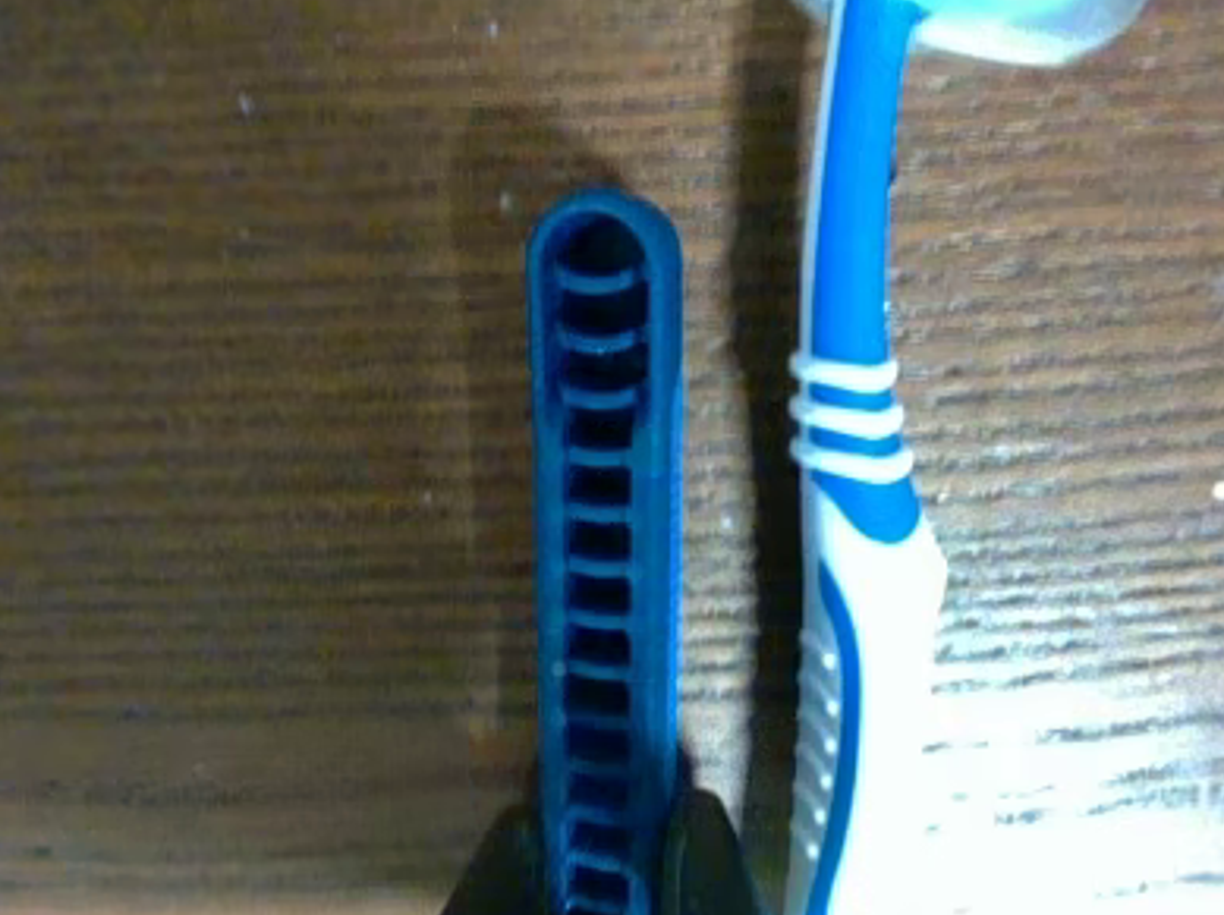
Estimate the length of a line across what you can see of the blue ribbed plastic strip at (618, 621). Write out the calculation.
Physical size ~ 1.2 cm
Endpoints: (540, 624), (678, 620)
Apparent size = sqrt((678 - 540)**2 + (624 - 620)**2) = 138 px
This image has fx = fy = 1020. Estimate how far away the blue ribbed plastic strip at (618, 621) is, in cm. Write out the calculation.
Depth = focal length * physical size / apparent size = 1020 * 1.2 / 138 = 8.9 cm
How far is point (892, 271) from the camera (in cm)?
8.7
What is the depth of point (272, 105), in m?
0.08
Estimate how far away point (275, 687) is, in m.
0.09
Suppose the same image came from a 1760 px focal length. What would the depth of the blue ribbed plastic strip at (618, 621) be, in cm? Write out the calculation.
Depth = focal length * physical size / apparent size = 1760 * 1.2 / 138 = 15.3 cm
